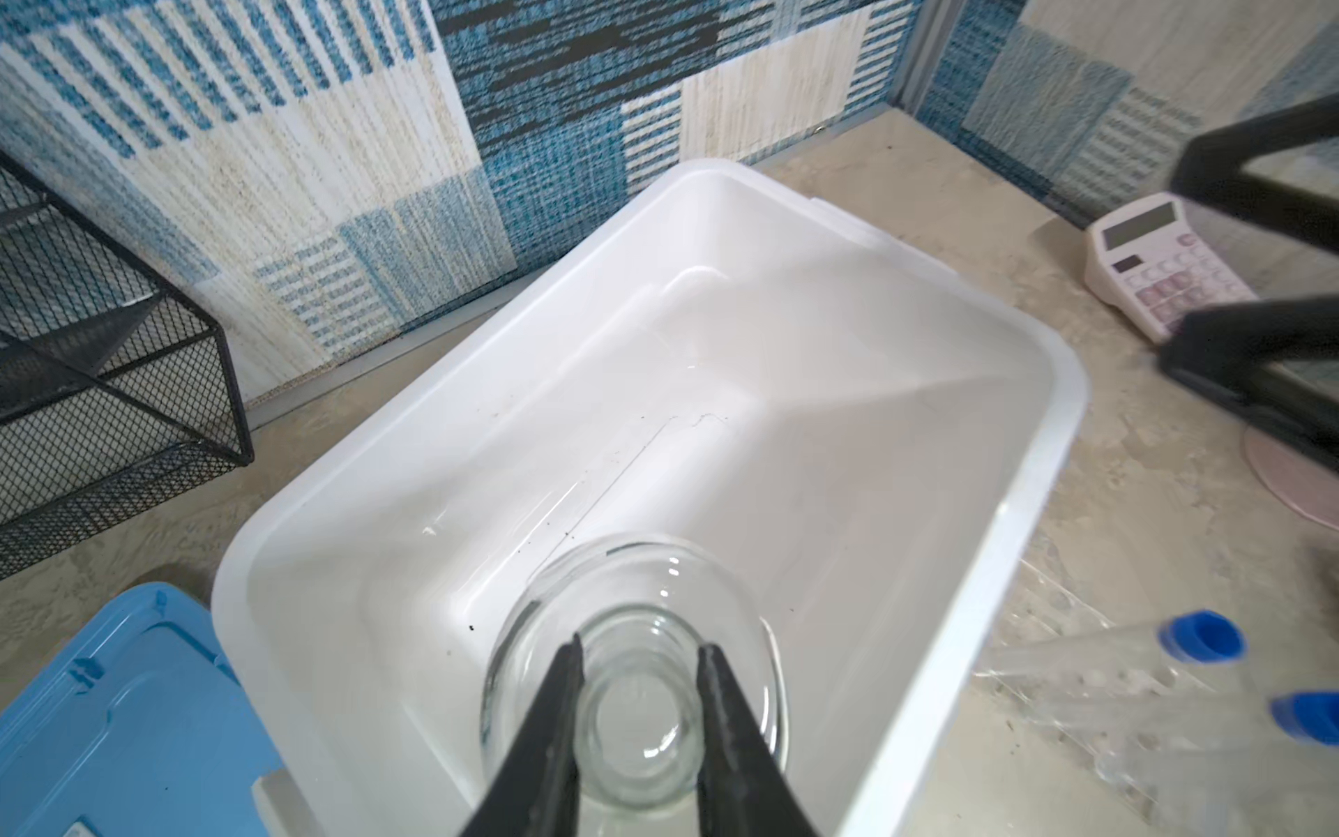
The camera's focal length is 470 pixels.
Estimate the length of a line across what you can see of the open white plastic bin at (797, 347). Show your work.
Real span ~ 24.9 cm
Edge pixels: (363, 423), (961, 690)
Span in pixels = sqrt((961 - 363)**2 + (690 - 423)**2) = 655 px
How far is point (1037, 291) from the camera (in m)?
0.456
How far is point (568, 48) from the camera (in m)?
0.383
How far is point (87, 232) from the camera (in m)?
0.275
